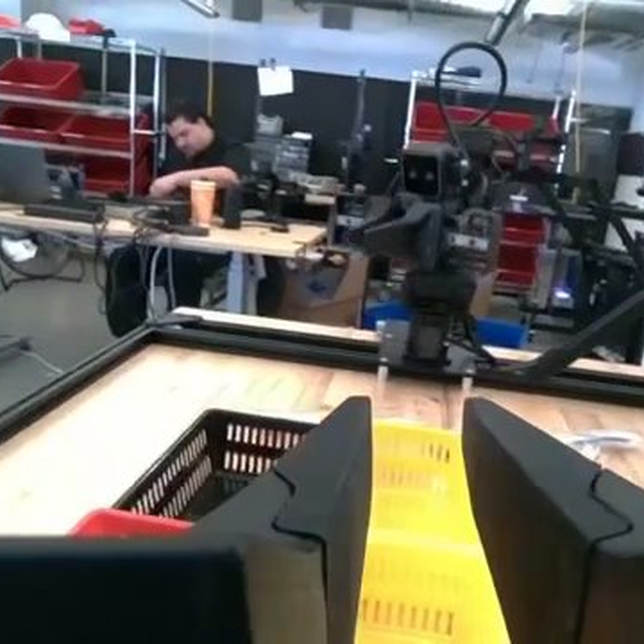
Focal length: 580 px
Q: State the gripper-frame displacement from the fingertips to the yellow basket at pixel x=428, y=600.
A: About 2.4 centimetres to the right, 20.5 centimetres down and 16.2 centimetres forward.
